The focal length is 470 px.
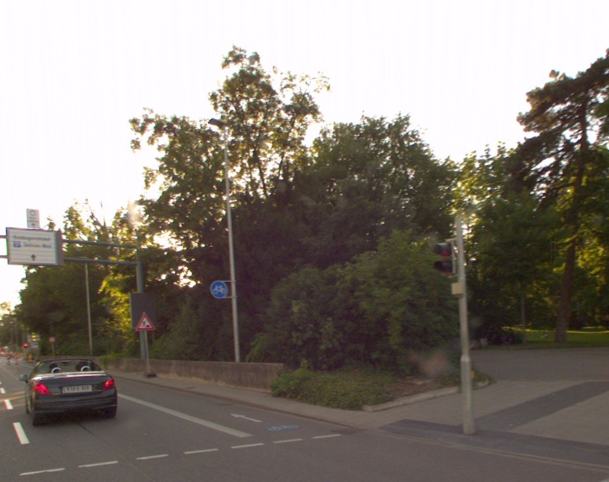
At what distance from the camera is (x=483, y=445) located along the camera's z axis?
6454 mm

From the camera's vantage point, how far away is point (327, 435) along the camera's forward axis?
7677 millimetres

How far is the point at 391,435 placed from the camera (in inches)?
292

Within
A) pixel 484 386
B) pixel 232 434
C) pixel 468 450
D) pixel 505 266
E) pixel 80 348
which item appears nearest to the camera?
pixel 468 450

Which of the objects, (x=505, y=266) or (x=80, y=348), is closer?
(x=505, y=266)

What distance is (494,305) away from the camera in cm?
4157

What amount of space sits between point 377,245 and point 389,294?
4464mm

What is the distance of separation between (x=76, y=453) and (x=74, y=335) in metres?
44.8

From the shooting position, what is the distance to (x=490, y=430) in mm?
7253

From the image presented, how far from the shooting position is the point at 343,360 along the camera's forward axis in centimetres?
1254

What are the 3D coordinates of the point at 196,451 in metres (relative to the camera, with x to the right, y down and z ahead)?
(-1.65, 3.13, 6.77)

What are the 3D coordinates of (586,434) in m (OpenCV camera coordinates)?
(4.23, 2.81, 6.53)

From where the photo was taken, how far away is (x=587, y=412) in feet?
26.1

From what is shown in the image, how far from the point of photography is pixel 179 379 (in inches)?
741

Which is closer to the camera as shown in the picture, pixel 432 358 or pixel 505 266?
pixel 432 358

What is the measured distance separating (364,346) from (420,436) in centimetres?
592

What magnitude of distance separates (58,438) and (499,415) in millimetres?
8210

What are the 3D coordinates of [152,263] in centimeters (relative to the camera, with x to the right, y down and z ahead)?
(-809, 126, 2586)

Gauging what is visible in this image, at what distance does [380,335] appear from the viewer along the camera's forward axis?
501 inches

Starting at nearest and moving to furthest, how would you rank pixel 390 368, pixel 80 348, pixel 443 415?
pixel 443 415 < pixel 390 368 < pixel 80 348

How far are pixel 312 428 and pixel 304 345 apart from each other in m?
5.19

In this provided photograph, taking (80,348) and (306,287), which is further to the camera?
(80,348)

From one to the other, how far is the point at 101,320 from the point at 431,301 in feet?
114
